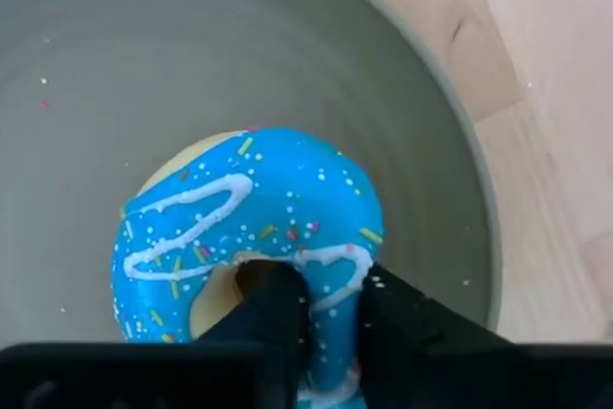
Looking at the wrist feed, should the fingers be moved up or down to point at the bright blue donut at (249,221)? Nudge it up.
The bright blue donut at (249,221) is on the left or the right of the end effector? I'm going with left.
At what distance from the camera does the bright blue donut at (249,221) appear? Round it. The bright blue donut at (249,221) sits about 3 in away.
